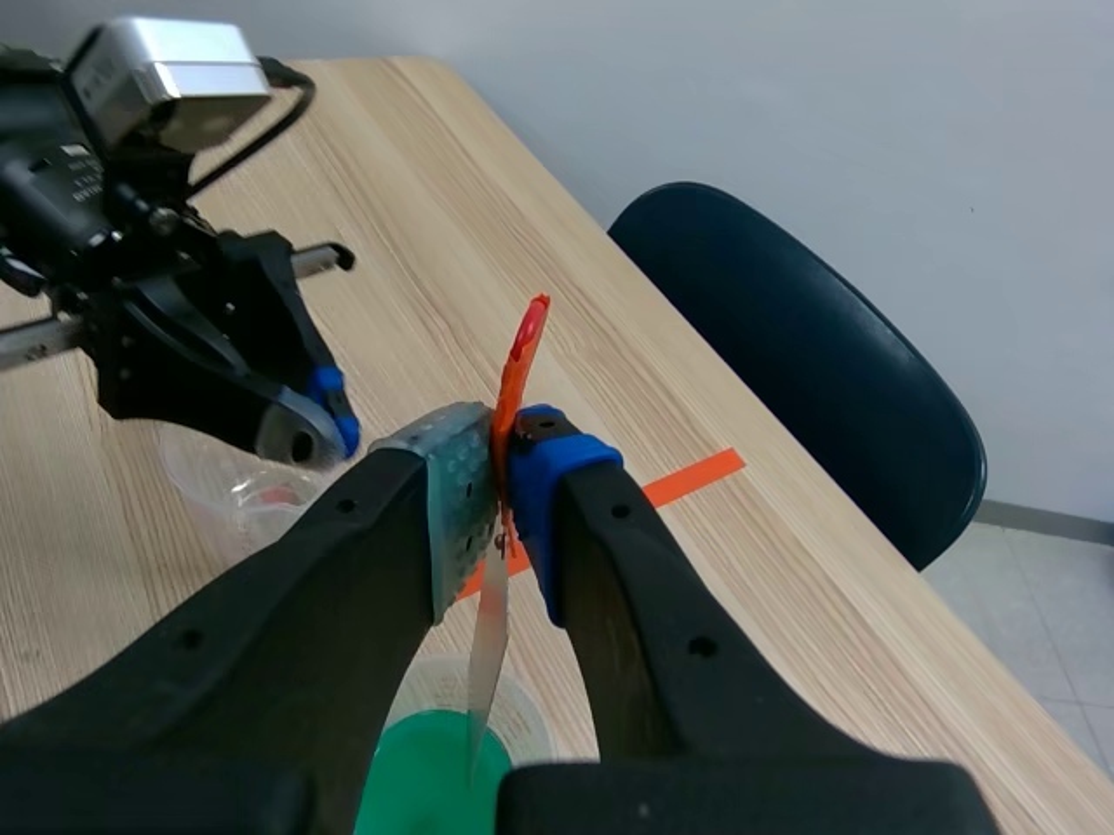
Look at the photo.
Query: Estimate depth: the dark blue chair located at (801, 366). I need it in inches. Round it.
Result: 24 in.
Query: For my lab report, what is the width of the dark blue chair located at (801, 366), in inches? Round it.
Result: 5 in.
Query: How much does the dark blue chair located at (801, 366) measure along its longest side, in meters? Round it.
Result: 0.41 m.
